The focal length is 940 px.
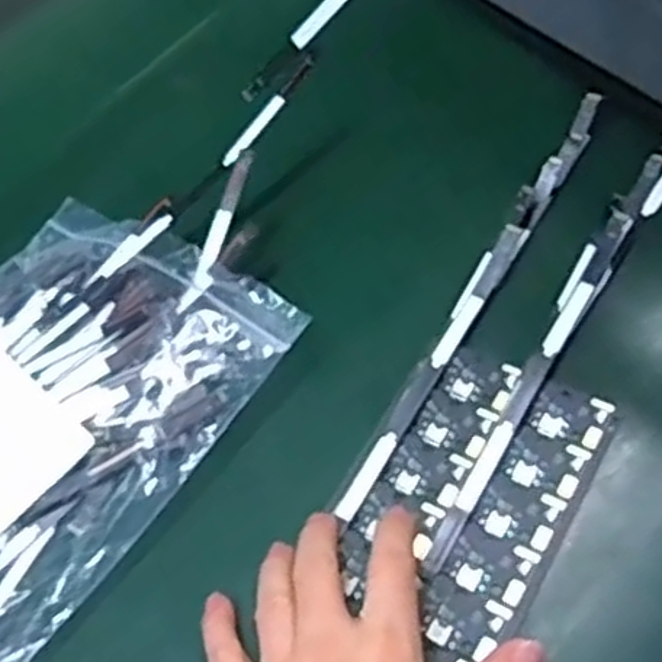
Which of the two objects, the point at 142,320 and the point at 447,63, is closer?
the point at 142,320

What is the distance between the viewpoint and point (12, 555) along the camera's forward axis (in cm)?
34.4

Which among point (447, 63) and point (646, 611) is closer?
point (646, 611)

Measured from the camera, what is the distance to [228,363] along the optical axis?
1.184ft

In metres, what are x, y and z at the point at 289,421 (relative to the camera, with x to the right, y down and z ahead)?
(-0.016, 0.036, 0.372)

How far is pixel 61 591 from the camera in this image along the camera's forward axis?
328 millimetres

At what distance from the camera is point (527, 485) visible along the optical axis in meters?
0.336

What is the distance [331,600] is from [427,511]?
60 millimetres

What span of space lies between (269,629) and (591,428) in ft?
0.457

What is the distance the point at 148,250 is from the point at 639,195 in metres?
0.211

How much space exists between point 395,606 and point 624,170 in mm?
233

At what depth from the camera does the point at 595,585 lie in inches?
12.31

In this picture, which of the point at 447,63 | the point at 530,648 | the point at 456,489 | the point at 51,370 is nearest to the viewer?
the point at 530,648

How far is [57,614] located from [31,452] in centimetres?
6.7

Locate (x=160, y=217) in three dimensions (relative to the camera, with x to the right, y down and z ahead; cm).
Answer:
(-7.4, -4.9, 40.6)

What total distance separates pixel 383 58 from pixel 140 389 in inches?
10.71

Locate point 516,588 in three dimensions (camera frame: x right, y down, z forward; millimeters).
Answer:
(62, 86, 314)

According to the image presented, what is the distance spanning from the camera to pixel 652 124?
0.434 m

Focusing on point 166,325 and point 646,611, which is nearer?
point 646,611

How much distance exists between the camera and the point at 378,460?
0.347m

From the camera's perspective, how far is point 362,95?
0.545 meters

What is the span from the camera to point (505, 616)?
0.309m

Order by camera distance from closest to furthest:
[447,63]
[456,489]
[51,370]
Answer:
[456,489] → [51,370] → [447,63]
